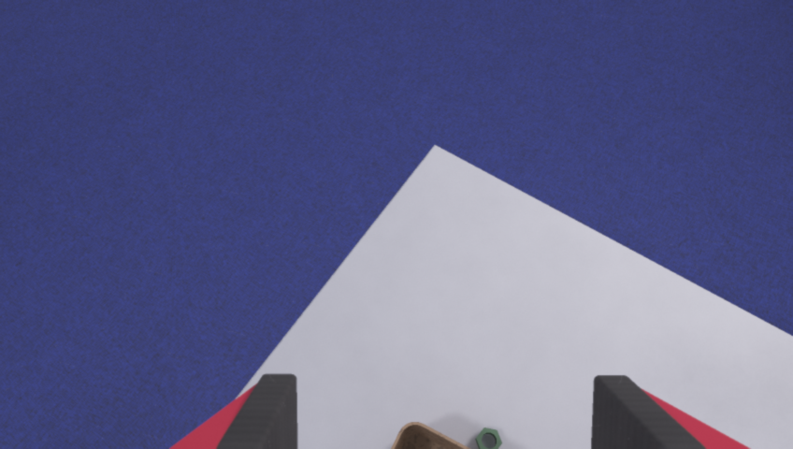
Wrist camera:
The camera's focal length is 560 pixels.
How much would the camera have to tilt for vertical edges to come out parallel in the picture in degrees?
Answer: 63
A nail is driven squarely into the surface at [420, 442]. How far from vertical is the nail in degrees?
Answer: 1
